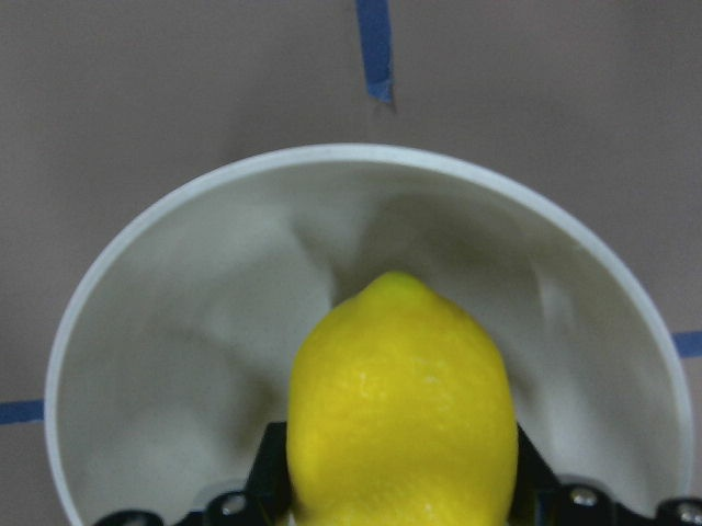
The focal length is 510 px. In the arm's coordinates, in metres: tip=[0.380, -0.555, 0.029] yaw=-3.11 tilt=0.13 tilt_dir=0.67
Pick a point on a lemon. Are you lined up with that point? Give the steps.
Lemon: at (403, 422)
Spot straight below the gripper: (393, 399)
Gap right in the image ≈ 0.004 m
Gap up in the image ≈ 0.030 m (measured in the arm's xy plane; from this camera angle, the point appears below the landing spot)
Image right, in the arm's axes = (cos(yaw), sin(yaw)) = (cos(-3.11), sin(-3.11)) = (-1.000, -0.032)
Image up, in the arm's axes = (-sin(yaw), cos(yaw)) = (0.032, -1.000)
Move = gap right * image right + gap up * image up = 0.004 * (-1.000, -0.032) + 0.030 * (0.032, -1.000) = (-0.003, -0.030) m
New position = tip + move = (0.380, -0.555) + (-0.003, -0.030) = (0.377, -0.585) m
Length of the move = sqrt((-0.003)^2 + (-0.030)^2) = 0.030 m
Lined up (within 0.02 m)? 0.030 >= 0.02, so no
